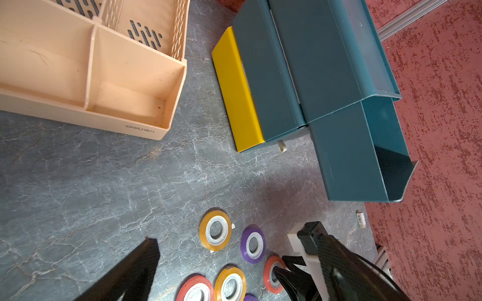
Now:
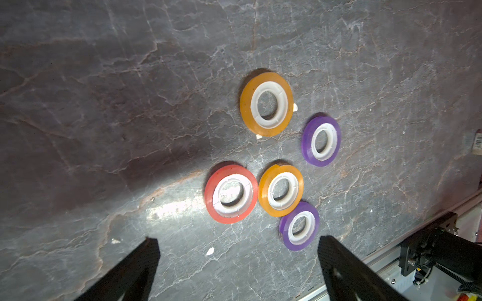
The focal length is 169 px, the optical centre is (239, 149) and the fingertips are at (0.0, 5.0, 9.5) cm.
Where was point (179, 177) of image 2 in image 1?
[158, 295]
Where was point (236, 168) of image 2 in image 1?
[198, 278]
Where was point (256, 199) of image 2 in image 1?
out of view
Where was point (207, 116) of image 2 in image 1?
[179, 245]
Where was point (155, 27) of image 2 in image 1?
[152, 201]
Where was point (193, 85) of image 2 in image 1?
[171, 228]
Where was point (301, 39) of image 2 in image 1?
[231, 187]
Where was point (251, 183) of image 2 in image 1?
[209, 289]
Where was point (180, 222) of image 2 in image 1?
out of view
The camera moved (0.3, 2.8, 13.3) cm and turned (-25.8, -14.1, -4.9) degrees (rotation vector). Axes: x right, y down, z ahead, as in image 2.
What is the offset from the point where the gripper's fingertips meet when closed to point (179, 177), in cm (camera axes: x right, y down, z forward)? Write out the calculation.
Match in image 1: (158, 295)
Lens distortion: small
Without the rotation = (158, 295) rotated by (25.8, 14.1, 4.9) degrees = (210, 185)
Disparity in x = 210 − 179 = 31 px
Pixels from centre = 210 − 239 = -29 px
Depth = (focal length × move right − pixels from centre × move ahead) / disparity = (169 × 0.3 − (-29) × 13.3) / 31 = (50.7 − (-385.7)) / 31 = 436.4 / 31 = 14.1 cm
Right of the camera ≈ -4.9 cm
Down from the camera ≈ 2.2 cm
From the fingertips = (right, down, depth) − fingertips = (-4.9, 2.2, 14.1) − (0.0, 5.0, 9.5) = (-4.9, -2.8, 4.6) cm
Would the fingertips close on that exact spot? no
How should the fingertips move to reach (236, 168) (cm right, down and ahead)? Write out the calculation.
Match in image 1: (198, 278)
Lens distortion: small, but non-square pixels can throw off triangulation
Depth ≈ 15.5 cm
Right of the camera ≈ -0.2 cm
Down from the camera ≈ 1.6 cm
From the fingertips = (right, down, depth) − fingertips = (-0.2, 1.6, 15.5) − (0.0, 5.0, 9.5) = (-0.2, -3.4, 6.0) cm
Would the fingertips close on that exact spot? no
